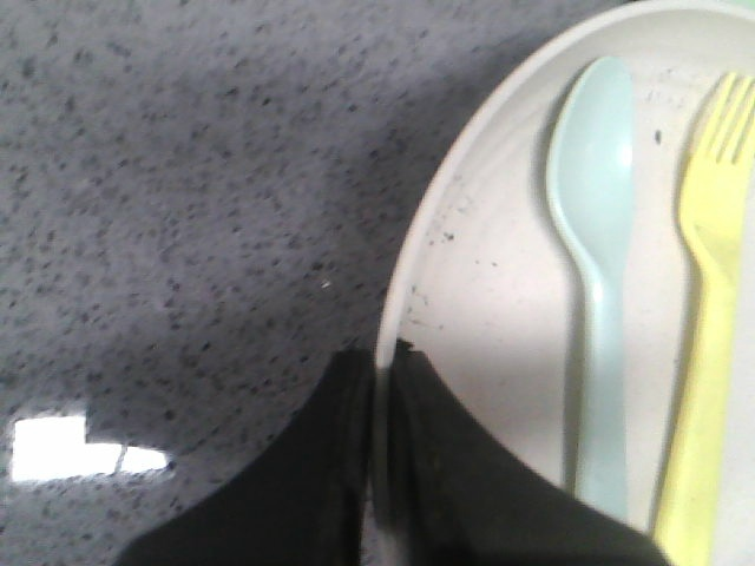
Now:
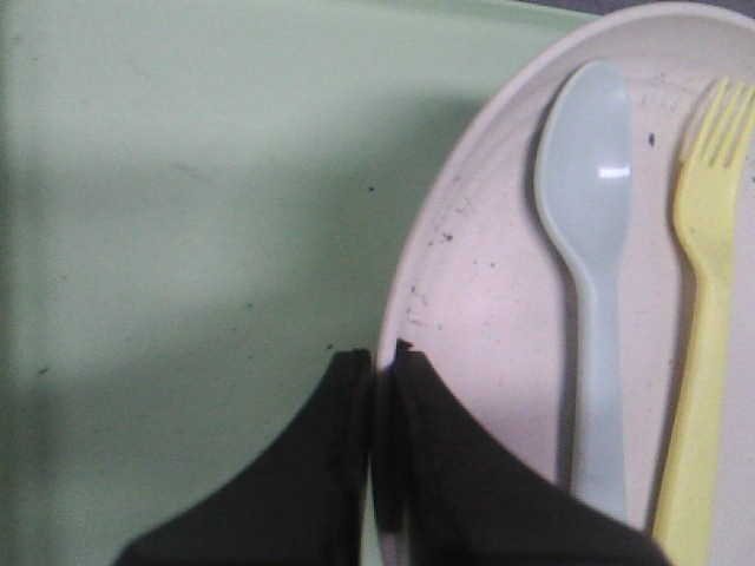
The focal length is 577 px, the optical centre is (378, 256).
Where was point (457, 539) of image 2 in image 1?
on the gripper
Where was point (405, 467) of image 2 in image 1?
on the gripper
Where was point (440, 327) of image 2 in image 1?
moved
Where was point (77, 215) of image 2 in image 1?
out of view
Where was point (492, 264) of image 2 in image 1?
moved
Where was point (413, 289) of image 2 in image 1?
moved
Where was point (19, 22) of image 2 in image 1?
out of view
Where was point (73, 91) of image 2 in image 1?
out of view
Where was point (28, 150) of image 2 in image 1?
out of view
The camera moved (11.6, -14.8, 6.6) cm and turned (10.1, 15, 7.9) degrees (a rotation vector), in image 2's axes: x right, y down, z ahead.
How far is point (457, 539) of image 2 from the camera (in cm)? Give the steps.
Match in image 1: it moves with the camera, so can't triangulate
Depth by eye ≈ 6.1 cm
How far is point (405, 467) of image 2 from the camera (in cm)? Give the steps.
Match in image 1: it moves with the camera, so can't triangulate
Depth by eye ≈ 9.3 cm
